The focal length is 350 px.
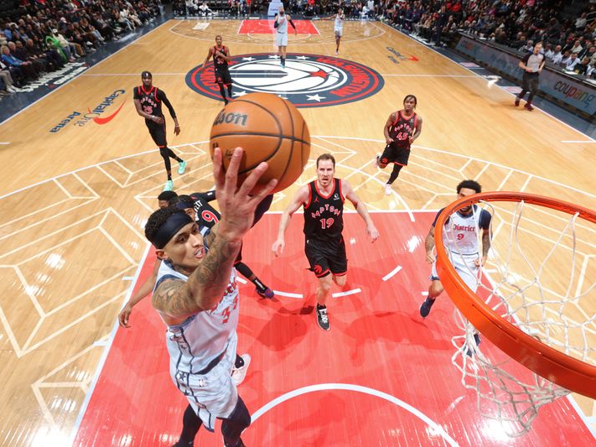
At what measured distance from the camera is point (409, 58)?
1495 cm

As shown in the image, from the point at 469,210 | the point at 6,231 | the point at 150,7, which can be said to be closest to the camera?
the point at 469,210

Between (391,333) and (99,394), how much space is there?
9.79 ft

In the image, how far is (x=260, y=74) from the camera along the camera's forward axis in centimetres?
1238

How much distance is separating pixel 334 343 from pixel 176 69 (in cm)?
1238

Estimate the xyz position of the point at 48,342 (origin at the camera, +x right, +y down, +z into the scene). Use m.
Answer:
(-2.67, 1.27, 3.67)

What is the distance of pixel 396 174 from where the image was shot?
6062mm

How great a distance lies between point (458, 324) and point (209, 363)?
9.56 feet

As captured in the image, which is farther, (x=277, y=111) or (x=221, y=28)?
(x=221, y=28)

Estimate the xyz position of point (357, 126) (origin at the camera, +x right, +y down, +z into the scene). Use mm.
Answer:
(1504, -2455, 8768)

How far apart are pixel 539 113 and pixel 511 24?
9180mm

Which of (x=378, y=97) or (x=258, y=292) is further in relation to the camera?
(x=378, y=97)

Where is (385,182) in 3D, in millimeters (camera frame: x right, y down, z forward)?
(1668, -784, 6644)

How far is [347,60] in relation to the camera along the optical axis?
14.2m

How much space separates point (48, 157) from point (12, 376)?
5.28 meters

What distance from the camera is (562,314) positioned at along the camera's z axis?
3.96 meters

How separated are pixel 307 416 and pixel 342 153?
554cm

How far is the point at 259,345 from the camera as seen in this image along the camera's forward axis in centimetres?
367

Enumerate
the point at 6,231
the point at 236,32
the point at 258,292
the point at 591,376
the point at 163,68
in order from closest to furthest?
the point at 591,376
the point at 258,292
the point at 6,231
the point at 163,68
the point at 236,32

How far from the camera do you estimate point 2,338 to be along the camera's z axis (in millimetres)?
3707

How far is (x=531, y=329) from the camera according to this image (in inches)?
131

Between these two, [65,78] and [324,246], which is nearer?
[324,246]

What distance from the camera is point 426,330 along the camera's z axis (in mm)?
3881
